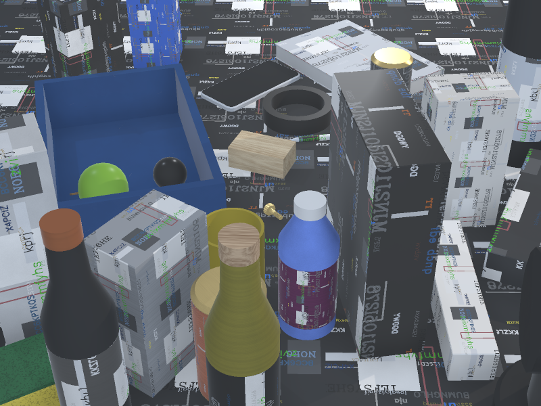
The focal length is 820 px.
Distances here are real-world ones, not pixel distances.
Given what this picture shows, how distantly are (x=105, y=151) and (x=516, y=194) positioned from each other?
0.531 meters

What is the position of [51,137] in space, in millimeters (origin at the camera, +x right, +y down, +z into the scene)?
(-292, -87, 1093)

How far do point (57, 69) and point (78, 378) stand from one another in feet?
2.074

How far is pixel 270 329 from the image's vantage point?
0.628m

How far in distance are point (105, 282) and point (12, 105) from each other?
59.0cm

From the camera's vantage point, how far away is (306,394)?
76.8 centimetres

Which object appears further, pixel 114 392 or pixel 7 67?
pixel 7 67

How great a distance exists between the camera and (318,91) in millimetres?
1185

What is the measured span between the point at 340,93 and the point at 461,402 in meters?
0.309

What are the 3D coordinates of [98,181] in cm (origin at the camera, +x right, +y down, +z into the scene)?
(-19.8, -2.4, 94.4)

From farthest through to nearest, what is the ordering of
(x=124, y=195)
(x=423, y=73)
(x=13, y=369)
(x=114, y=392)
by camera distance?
(x=423, y=73), (x=124, y=195), (x=13, y=369), (x=114, y=392)

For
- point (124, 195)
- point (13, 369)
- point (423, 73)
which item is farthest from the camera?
point (423, 73)

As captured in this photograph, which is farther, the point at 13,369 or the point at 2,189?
the point at 13,369

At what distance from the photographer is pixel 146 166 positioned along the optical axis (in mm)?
1071

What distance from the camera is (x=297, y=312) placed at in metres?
0.804

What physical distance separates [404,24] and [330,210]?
65.0 centimetres

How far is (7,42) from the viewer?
4.509 feet

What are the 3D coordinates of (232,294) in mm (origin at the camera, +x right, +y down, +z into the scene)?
(-28, 67, 605)

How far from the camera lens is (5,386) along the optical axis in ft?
2.378

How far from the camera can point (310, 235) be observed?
0.757m

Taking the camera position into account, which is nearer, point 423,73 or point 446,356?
point 446,356

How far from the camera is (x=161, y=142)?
111.7cm

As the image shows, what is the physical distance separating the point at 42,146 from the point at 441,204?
34.1cm
